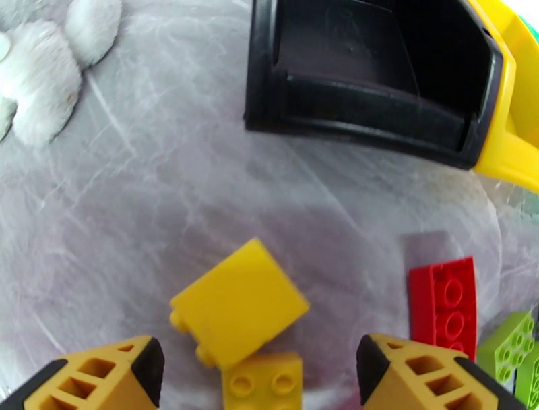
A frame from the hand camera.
### The orange-yellow studded plastic brick at (244, 302): how far in front of the fingers, along the direction the hand points in m?
0.011 meters

### vertical offset, wrist-cam image, gripper line to the orange-yellow studded plastic brick at (244, 302)
Measure in m.
up 0.014 meters

### Distance between end-effector fingertips and the yellow lego at (266, 382) in m?
0.019 meters

### Which way, and how far, should the hand shift sideways to be centered on the orange-yellow studded plastic brick at (244, 302) in m?
left 0.008 meters

